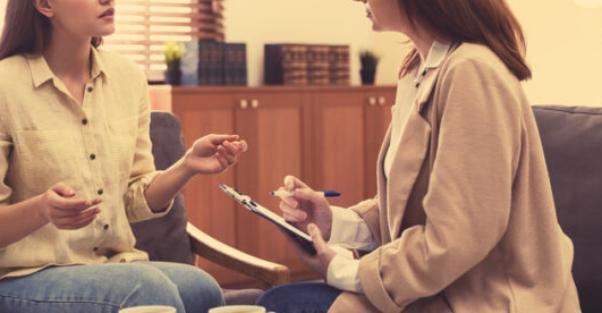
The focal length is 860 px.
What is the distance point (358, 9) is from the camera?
5.03 meters

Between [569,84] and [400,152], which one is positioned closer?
[400,152]

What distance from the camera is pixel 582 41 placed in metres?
4.55

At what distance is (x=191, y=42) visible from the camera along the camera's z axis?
416 cm

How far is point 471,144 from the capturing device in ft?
4.32

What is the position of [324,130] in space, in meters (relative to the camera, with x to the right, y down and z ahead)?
(0.12, -0.13, 4.46)

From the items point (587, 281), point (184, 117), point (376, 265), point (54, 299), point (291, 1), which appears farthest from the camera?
point (291, 1)

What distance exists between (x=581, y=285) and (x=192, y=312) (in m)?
0.94

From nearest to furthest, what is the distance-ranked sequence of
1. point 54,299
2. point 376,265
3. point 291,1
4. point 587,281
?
1. point 376,265
2. point 54,299
3. point 587,281
4. point 291,1

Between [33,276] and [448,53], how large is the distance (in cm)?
97

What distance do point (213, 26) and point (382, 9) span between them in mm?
3103

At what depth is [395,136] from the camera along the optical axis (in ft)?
5.14

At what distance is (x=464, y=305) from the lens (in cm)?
137

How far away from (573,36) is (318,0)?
1399mm

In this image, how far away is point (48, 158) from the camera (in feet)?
6.06

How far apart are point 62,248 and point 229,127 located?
92.1 inches

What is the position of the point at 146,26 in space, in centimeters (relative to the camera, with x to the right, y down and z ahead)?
(-80, -67, 440)

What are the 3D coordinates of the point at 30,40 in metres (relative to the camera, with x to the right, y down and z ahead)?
(-0.62, -0.26, 1.93)

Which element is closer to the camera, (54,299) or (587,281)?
(54,299)

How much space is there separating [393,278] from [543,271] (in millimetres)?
235

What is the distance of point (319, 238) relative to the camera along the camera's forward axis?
149cm

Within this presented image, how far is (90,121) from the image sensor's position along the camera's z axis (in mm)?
1939

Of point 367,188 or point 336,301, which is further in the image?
point 367,188
